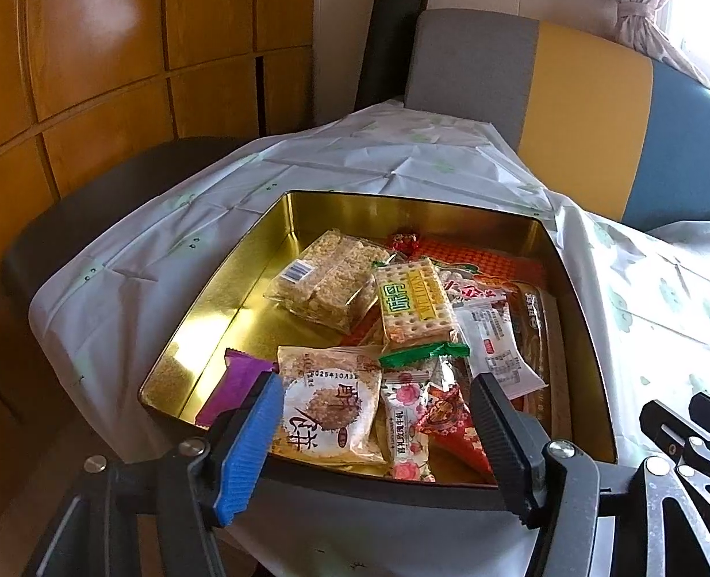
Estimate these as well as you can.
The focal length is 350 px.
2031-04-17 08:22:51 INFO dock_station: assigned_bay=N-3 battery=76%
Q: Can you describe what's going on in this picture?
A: A shiny gold tray holding an assortment of wrapped snacks sits on a table covered with a pale, wrinkled cloth. Dark gripper fingers, one with a blue pad, reach in from the bottom of the view. Behind the table are wooden panelling on the left and a padded backrest in grey, yellow and blue on the right.
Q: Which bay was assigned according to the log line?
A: The assigned bay was N-3.
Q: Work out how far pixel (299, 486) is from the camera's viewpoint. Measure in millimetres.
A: Depth: 172 millimeters.
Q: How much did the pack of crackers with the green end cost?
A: I can't tell what the crackers cost from this photo.
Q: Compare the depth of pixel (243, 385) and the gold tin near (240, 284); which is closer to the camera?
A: Pixel (243, 385) is closest.
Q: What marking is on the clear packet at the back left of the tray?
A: It has a white label with a barcode of dark stripes.
